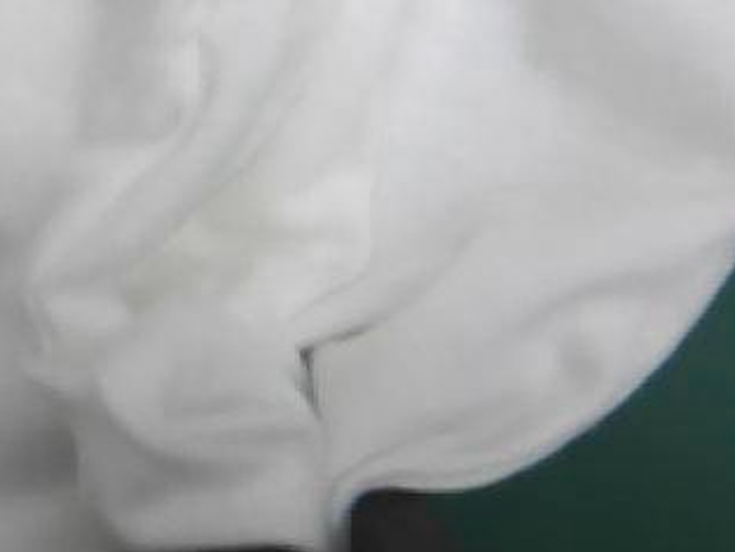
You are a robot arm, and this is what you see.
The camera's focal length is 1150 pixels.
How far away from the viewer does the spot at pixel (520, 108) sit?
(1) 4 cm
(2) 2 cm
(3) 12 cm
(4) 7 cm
3
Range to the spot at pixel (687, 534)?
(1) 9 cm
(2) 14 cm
2
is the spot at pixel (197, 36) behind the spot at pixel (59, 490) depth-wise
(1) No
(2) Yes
1
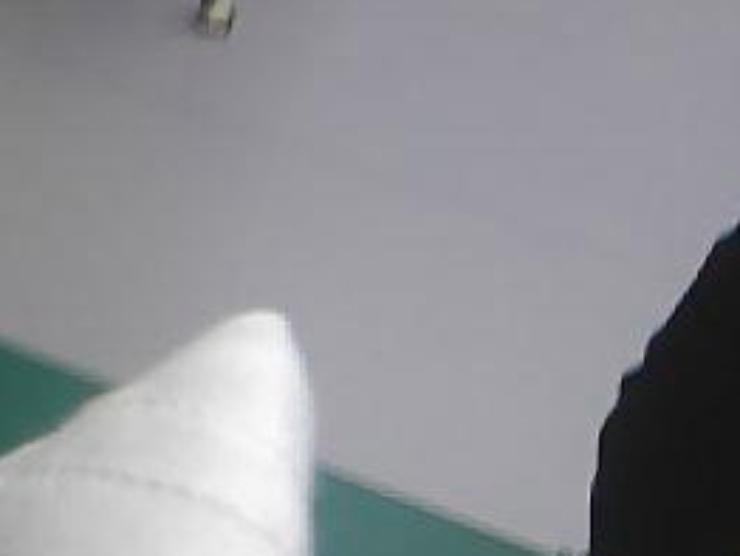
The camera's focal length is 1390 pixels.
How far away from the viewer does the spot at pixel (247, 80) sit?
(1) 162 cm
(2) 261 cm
2
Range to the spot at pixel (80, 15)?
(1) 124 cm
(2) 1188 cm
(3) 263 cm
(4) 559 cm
3
